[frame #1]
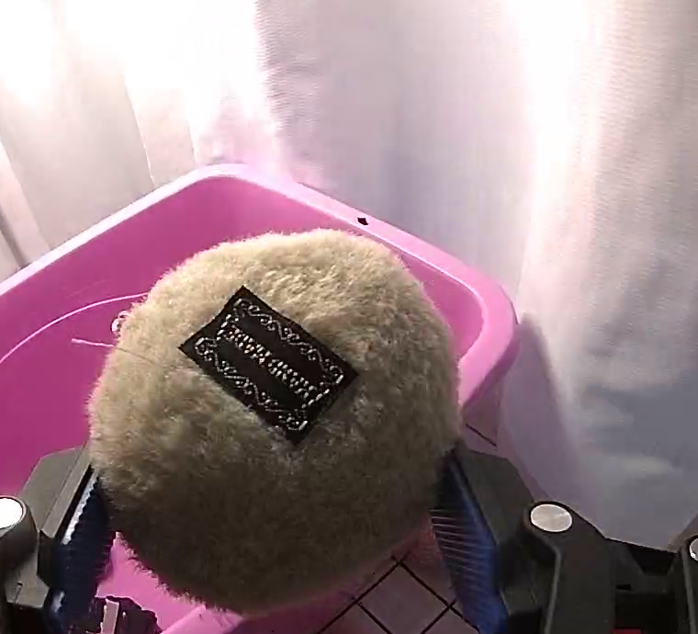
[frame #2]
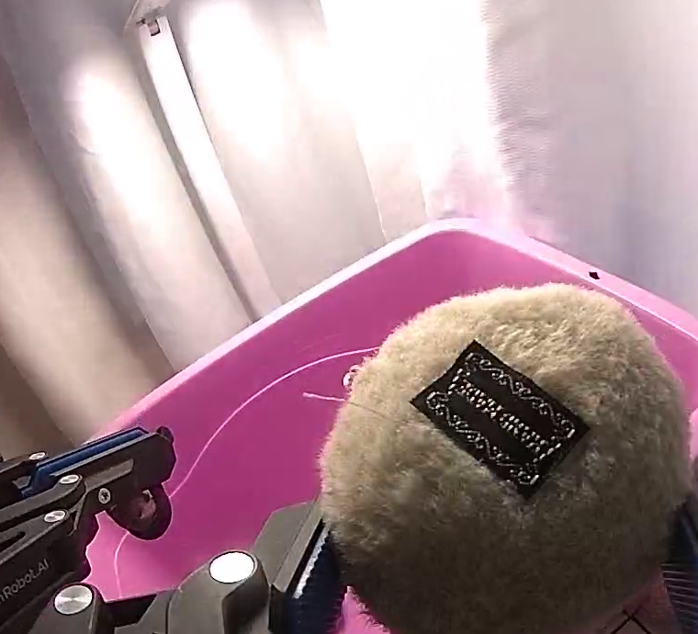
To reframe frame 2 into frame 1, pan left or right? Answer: right
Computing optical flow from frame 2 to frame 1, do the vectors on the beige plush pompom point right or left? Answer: left
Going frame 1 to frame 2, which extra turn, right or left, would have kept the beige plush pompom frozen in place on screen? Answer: right
